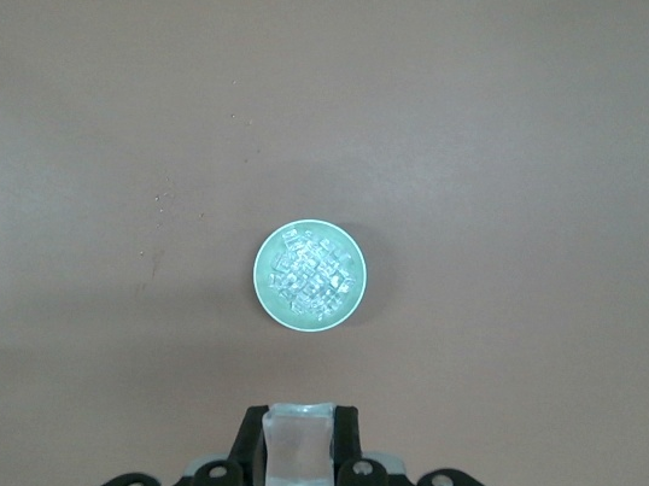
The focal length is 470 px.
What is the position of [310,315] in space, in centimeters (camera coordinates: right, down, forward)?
(-1.7, 9.1, 58.4)

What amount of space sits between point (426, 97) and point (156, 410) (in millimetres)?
544

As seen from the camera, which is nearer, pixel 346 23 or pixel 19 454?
pixel 346 23

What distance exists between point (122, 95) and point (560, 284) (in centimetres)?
61.4

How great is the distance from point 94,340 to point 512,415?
1.863 feet

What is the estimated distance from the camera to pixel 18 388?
627mm

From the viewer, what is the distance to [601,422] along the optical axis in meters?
0.607

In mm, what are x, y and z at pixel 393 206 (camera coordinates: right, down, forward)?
(89, -46, 600)

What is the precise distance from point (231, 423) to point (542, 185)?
515mm

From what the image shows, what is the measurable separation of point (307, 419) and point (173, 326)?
1.702 feet

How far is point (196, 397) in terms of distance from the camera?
620 millimetres

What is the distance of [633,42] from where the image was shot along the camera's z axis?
58.2 centimetres

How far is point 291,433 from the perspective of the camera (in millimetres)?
139

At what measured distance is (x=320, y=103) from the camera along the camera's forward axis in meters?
0.597

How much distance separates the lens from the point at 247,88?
598 millimetres

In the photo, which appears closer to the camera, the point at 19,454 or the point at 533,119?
the point at 533,119

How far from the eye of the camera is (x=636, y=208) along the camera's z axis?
0.591m

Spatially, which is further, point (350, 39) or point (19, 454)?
point (19, 454)

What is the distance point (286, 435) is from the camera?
0.457ft

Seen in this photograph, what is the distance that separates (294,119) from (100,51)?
10.27 inches

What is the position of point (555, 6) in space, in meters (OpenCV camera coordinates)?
(0.287, -0.294, 0.583)
